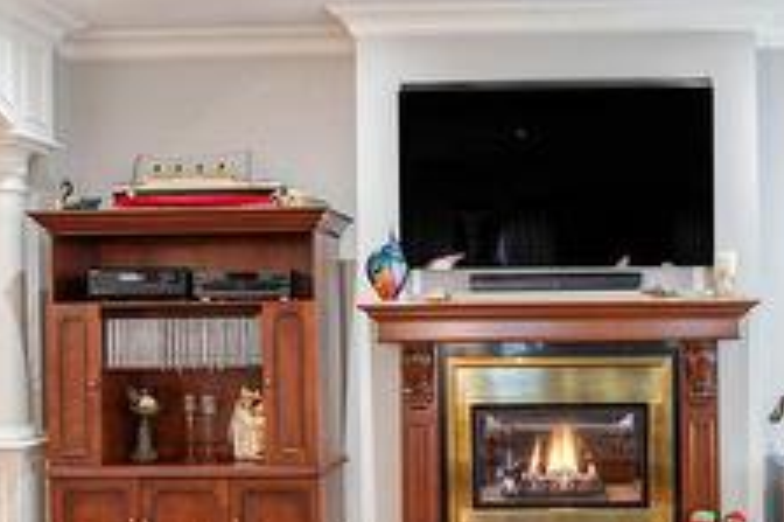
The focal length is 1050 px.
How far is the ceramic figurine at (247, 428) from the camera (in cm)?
472.3
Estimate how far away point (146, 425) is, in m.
4.812
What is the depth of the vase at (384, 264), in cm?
462.1
